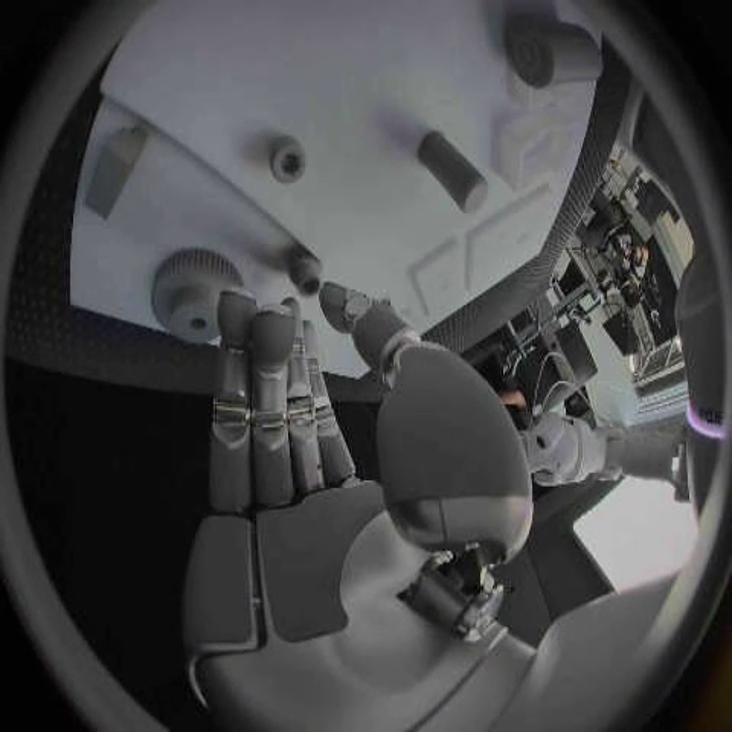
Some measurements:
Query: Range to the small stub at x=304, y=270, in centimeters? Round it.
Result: 12
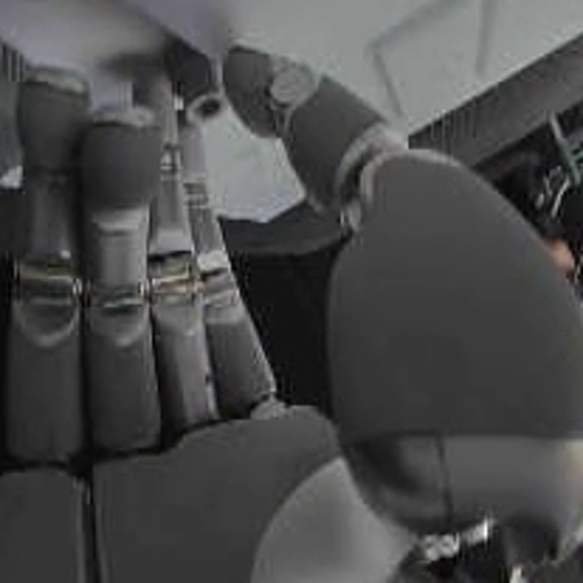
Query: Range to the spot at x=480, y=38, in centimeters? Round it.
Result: 18
